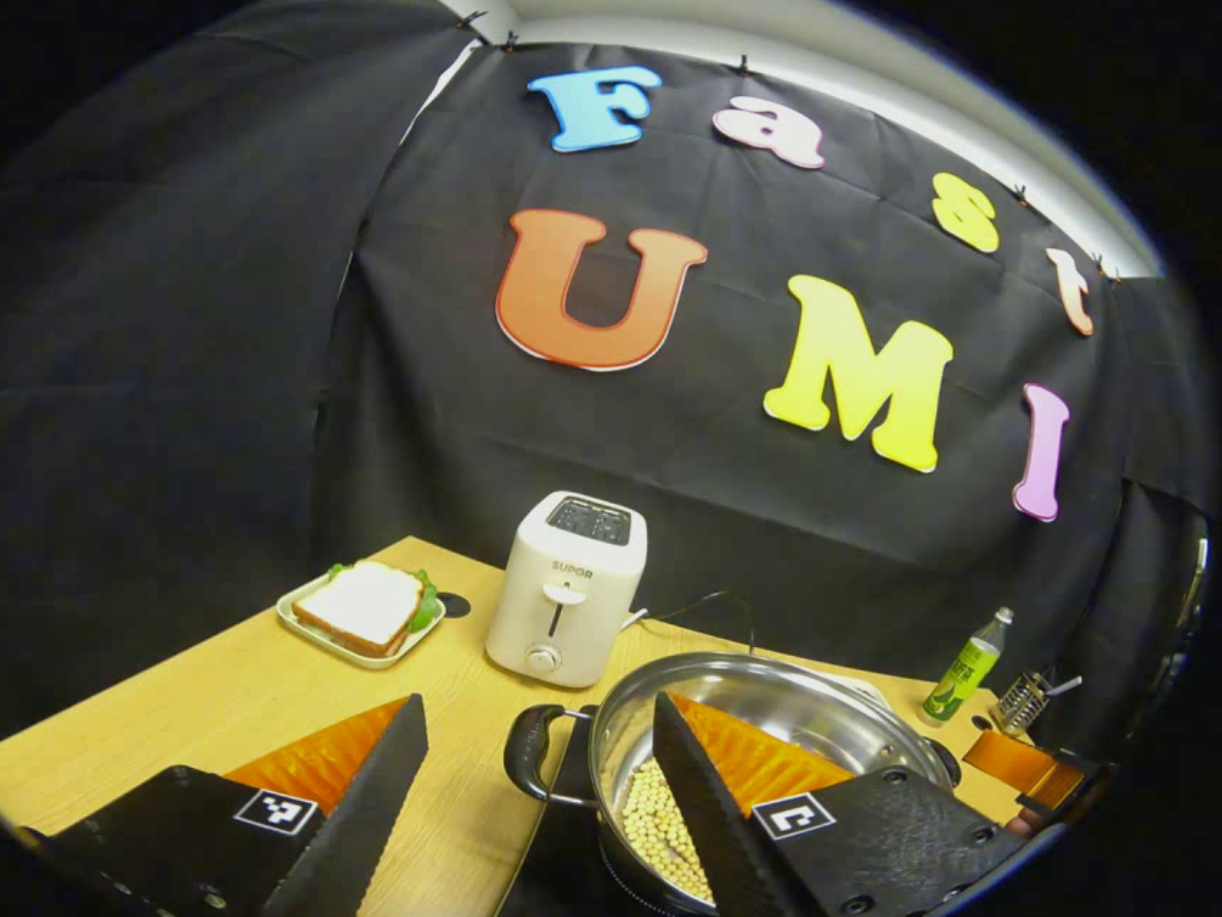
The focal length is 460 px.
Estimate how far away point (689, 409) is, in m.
0.644
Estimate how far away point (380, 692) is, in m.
0.334
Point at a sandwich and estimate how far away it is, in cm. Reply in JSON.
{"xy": [370, 604], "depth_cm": 39.8}
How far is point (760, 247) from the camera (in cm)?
57.8
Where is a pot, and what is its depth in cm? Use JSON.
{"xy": [747, 693], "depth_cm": 27.9}
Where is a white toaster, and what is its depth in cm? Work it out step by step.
Pixel: (581, 535)
Edges: (506, 570), (628, 607)
Apparent size = √((628 - 506)² + (607 - 570)²) = 127 px
Physical size ≈ 11.2 cm
Depth = focal length × physical size / apparent size = 460 × 11.2 / 127 = 40.6 cm
